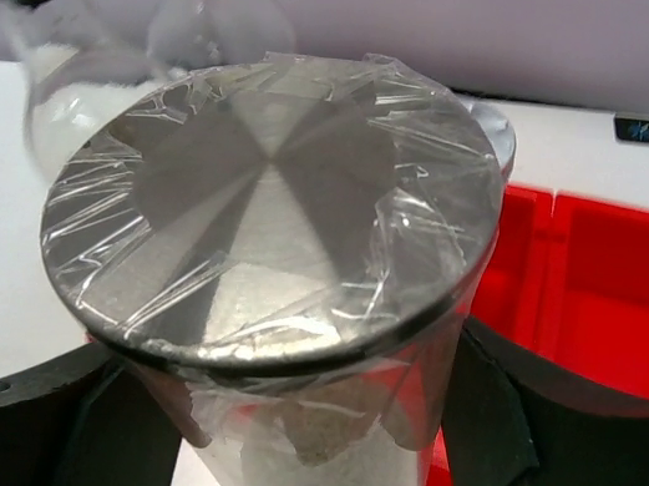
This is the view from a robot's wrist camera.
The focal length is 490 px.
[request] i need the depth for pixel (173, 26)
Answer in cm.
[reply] about 19.4 cm
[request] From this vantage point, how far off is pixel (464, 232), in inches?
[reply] about 2.6 in
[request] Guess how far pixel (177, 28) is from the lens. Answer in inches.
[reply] about 7.7 in
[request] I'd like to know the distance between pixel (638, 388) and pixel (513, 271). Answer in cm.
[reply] about 10.1 cm
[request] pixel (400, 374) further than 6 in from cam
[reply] no
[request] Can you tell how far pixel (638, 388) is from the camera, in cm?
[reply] about 28.6 cm
